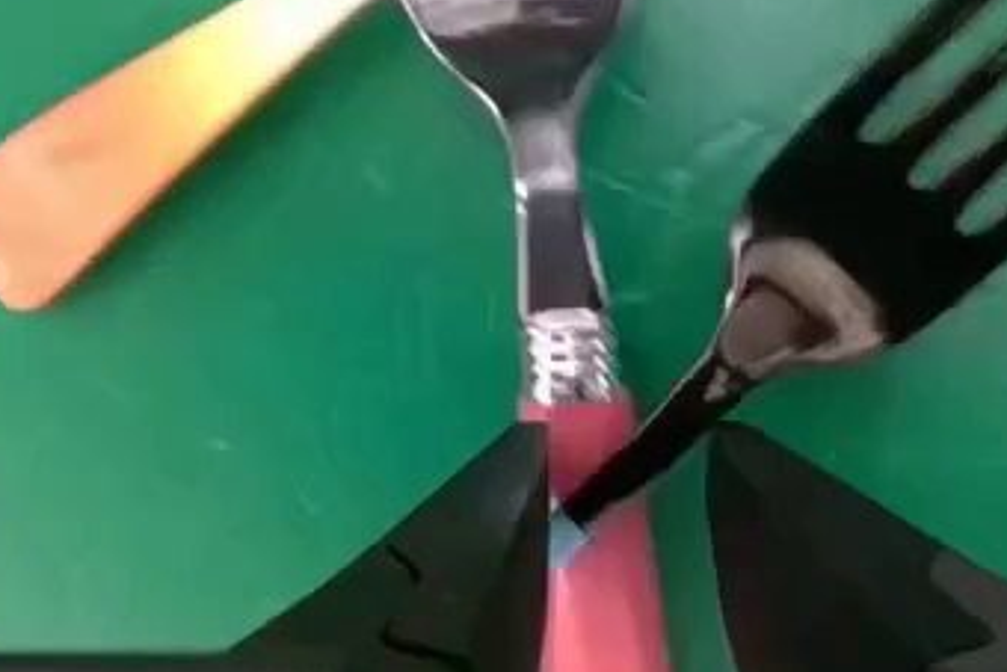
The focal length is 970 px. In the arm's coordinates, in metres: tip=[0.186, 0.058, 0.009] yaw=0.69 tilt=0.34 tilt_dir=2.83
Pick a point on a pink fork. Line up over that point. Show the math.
Pink fork: at (573, 445)
Where the gripper would land: (634, 457)
Offset right in the image ≈ -0.008 m
Offset up in the image ≈ 0.001 m
Image right, in the arm's axes = (cos(yaw), sin(yaw)) = (cos(0.69), sin(0.69)) = (0.771, 0.637)
Image up, in the arm's axes = (-sin(yaw), cos(yaw)) = (-0.637, 0.771)
Move = offset right × image right + offset up × image up = -0.008 × (0.771, 0.637) + 0.001 × (-0.637, 0.771) = (-0.007, -0.004) m
Goal = tip + move = (0.186, 0.058) + (-0.007, -0.004) = (0.179, 0.054) m
Distance to move = √((-0.007)² + (-0.004)²) = 0.008 m
Lined up before the move (within 0.02 m)? 0.008 < 0.02, so yes
